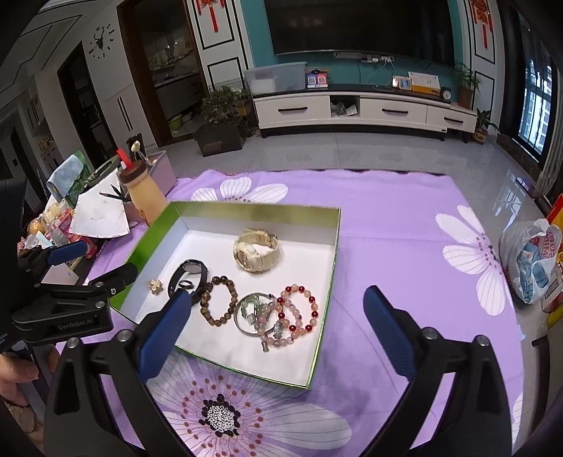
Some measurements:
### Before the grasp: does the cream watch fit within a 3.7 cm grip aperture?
No

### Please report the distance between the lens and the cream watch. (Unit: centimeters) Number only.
27.5

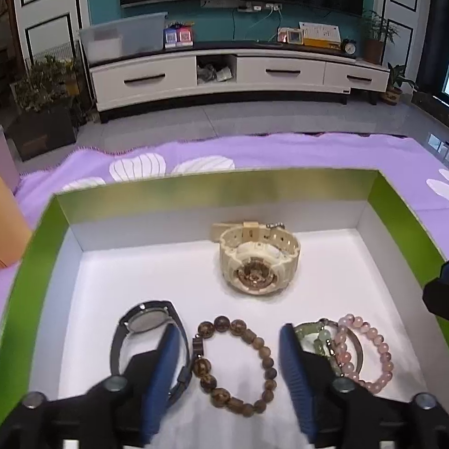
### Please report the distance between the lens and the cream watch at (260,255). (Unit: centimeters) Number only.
19.4

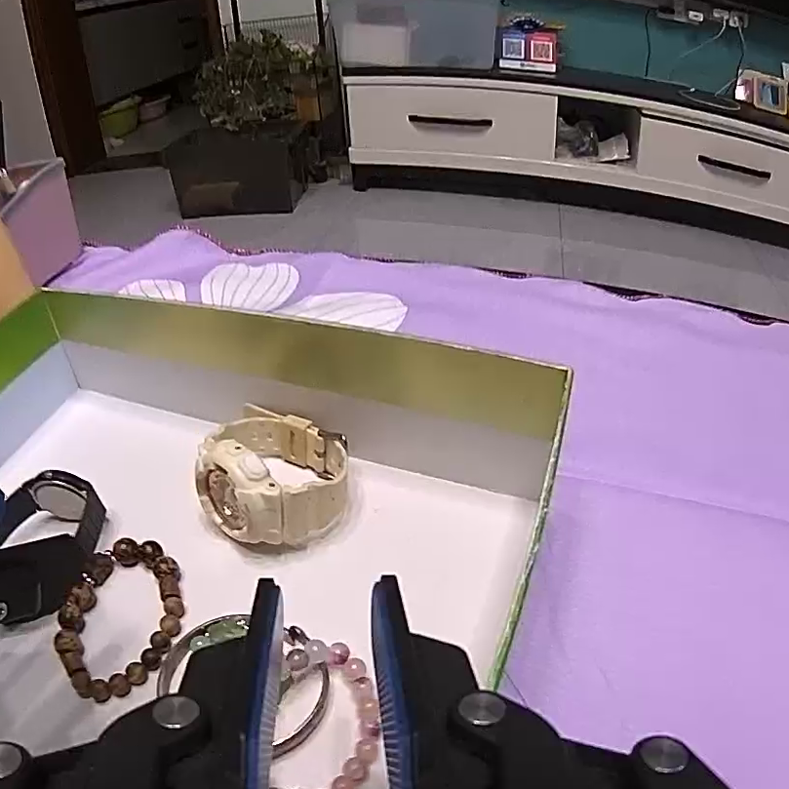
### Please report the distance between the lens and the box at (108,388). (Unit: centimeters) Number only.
33.2

